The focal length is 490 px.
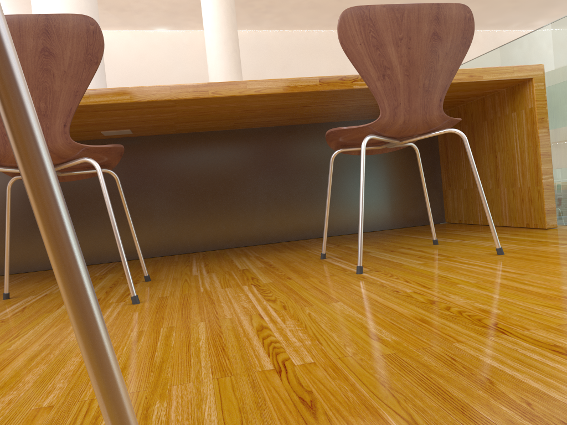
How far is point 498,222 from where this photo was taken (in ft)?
6.86

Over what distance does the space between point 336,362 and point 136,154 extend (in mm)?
1825

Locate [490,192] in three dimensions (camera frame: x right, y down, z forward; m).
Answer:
(0.90, -0.09, 2.13)

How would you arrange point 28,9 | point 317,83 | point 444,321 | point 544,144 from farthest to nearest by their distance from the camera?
point 28,9
point 544,144
point 317,83
point 444,321

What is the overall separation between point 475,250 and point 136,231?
1.46 metres

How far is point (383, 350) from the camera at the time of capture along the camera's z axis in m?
0.66

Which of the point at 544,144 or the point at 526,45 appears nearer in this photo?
the point at 544,144

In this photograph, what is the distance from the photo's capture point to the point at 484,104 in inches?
82.6

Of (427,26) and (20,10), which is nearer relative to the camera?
(427,26)

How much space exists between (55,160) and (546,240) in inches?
56.1

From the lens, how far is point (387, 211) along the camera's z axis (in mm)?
2465

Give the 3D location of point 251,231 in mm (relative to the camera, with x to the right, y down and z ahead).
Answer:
(-152, 88, 2337)

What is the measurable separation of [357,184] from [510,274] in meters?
1.40

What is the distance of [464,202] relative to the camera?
7.64 ft

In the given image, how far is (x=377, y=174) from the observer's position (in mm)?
2452

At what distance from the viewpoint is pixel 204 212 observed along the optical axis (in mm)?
2295

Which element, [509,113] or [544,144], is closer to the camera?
[544,144]

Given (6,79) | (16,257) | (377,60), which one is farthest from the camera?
(16,257)

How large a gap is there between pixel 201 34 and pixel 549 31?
263 inches

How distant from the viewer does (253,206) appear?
7.67ft

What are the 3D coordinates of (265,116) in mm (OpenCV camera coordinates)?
(-75, -400, 2044)

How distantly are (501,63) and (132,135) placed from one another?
64.6 inches

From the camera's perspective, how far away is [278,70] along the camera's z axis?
314 inches
